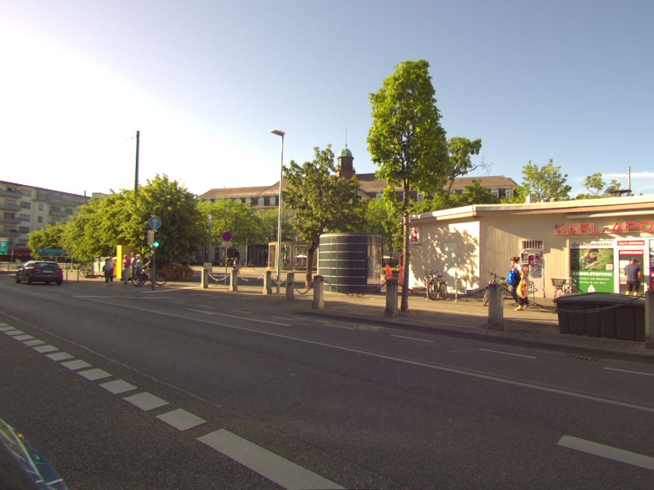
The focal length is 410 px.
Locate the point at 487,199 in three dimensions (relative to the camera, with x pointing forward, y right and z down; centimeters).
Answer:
(2850, 1138, -315)

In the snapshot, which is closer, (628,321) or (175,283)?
(628,321)

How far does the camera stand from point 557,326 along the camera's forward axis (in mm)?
9571

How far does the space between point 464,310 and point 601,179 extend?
33.9 m

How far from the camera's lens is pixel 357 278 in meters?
18.1

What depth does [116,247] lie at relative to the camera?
32.2 metres

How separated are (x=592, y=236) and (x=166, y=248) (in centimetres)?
2539

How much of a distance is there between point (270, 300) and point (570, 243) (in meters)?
12.7

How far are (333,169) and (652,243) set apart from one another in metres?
15.1

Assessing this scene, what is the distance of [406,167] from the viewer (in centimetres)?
1173

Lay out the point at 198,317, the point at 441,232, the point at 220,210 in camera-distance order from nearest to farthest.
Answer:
1. the point at 198,317
2. the point at 441,232
3. the point at 220,210

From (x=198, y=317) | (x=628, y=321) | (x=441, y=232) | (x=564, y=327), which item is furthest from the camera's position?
(x=441, y=232)

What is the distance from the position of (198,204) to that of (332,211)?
13.6 metres

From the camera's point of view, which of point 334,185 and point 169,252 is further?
point 169,252

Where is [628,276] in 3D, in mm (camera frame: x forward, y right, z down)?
(14952, 11427, 1165)

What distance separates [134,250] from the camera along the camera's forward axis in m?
30.0

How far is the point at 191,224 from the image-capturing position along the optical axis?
97.9ft

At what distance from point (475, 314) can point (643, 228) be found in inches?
333

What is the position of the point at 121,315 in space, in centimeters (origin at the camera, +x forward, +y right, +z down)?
(1113, -546, 184)

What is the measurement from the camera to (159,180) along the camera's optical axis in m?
30.6

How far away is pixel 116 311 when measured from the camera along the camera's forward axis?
1211 centimetres

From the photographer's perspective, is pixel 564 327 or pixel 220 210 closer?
pixel 564 327

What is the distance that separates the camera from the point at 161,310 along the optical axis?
511 inches
